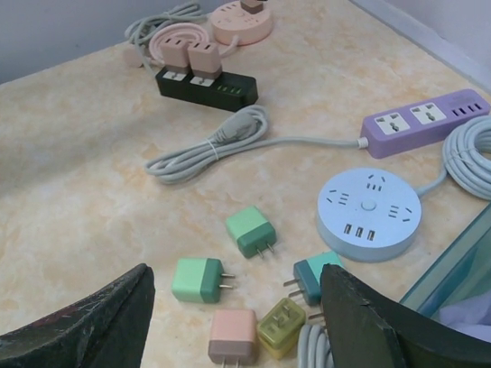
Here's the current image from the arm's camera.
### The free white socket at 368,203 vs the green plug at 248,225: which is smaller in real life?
The green plug

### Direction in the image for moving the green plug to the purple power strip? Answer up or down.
Up

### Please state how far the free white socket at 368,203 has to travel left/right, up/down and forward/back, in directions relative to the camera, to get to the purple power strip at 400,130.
0.057 meters right, 0.092 meters up and 0.059 meters forward

